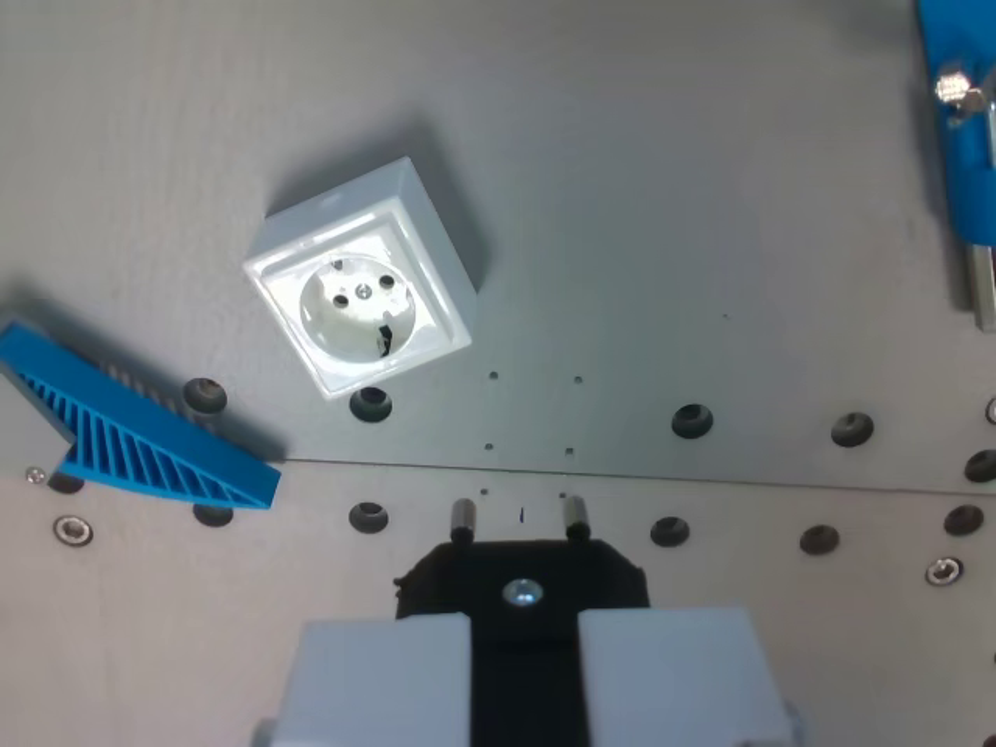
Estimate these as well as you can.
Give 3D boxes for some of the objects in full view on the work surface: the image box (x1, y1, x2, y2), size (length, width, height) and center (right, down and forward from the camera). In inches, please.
white power socket: [244, 159, 476, 398]; [2.4, 2.4, 2.0]; [-1.9, -1.5, 13.9] in

